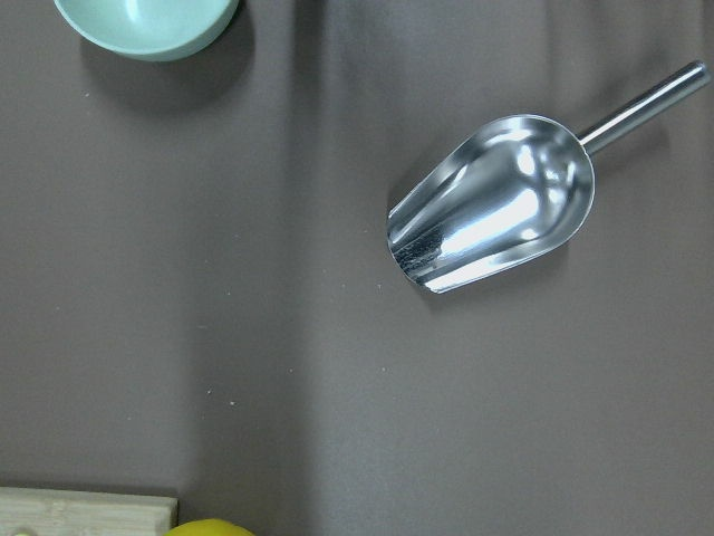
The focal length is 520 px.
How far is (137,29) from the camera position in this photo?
388mm

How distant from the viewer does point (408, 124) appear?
15.48 inches

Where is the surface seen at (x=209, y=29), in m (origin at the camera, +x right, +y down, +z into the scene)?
(-0.101, -0.160, 0.348)

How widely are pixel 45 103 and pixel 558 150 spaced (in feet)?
1.267

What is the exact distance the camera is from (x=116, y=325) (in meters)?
0.394

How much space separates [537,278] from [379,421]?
16.0 cm

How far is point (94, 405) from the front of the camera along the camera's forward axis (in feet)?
1.287

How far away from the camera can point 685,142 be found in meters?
0.389

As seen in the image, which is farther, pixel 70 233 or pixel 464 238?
pixel 70 233

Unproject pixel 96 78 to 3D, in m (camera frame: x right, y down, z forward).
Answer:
(-0.203, -0.145, 0.398)

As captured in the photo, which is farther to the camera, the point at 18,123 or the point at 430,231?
the point at 18,123

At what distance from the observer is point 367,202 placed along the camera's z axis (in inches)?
15.46

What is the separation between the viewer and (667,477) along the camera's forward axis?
0.384 metres

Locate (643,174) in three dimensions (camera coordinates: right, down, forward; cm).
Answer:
(21.5, -6.9, 38.9)

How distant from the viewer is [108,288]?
1.294 ft

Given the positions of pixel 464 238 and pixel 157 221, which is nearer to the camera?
pixel 464 238

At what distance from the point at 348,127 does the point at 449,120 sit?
77mm

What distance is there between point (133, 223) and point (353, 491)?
0.263 meters

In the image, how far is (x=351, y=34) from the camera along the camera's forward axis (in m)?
0.396

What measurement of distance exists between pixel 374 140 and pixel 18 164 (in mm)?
276

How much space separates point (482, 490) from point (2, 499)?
1.156ft
